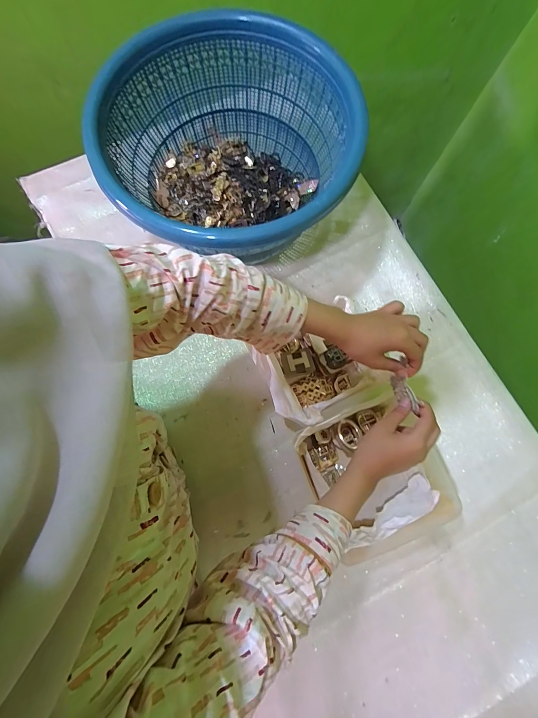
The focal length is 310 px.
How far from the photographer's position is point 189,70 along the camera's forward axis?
1.716 ft

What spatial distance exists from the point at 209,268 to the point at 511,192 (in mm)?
1028

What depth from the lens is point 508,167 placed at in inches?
35.07

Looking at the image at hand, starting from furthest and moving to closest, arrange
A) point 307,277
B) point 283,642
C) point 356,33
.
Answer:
point 356,33 → point 307,277 → point 283,642

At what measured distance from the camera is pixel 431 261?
1252 millimetres

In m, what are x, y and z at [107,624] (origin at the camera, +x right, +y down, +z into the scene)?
(-0.096, 0.158, 0.186)

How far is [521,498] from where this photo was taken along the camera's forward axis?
511mm

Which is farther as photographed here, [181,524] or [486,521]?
[486,521]

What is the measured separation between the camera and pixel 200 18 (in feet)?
1.54

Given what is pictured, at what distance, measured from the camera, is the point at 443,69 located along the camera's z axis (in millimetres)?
846

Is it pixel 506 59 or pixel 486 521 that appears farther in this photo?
pixel 506 59

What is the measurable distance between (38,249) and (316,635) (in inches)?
23.70

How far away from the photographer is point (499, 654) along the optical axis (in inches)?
17.78

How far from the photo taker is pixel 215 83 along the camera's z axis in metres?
0.55

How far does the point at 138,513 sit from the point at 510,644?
1.911 feet

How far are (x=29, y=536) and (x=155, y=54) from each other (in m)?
0.65

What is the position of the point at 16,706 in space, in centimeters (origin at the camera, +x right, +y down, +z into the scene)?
(-9.7, 13.3, 12.0)

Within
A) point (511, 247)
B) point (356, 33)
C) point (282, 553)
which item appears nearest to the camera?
point (282, 553)

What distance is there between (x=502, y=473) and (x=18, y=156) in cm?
168.0

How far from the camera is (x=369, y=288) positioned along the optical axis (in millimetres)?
589

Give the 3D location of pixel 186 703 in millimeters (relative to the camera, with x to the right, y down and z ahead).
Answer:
(-52, 217, 197)

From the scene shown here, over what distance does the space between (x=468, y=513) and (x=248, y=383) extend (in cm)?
42.0

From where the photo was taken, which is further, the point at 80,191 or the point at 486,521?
the point at 80,191
